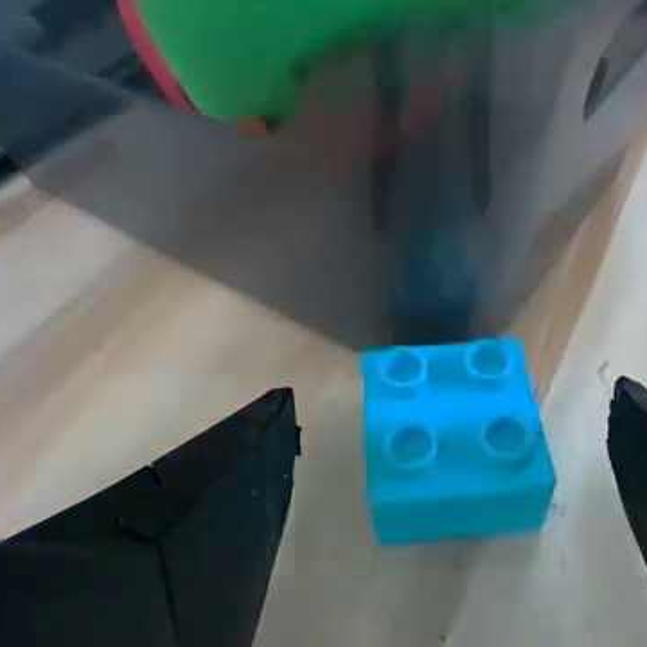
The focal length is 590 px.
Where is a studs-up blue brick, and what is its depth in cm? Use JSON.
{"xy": [455, 443], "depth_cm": 10.0}
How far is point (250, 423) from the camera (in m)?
0.088
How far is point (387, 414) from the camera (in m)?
0.104
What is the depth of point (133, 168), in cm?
13.7
